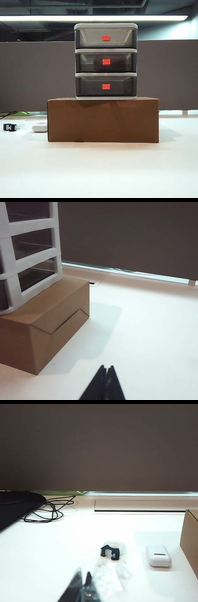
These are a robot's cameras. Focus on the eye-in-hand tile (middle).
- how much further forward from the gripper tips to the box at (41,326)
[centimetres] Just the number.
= 14.2
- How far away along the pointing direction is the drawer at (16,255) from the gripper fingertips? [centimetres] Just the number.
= 18.4
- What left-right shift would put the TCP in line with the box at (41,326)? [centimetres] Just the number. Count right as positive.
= -11.2
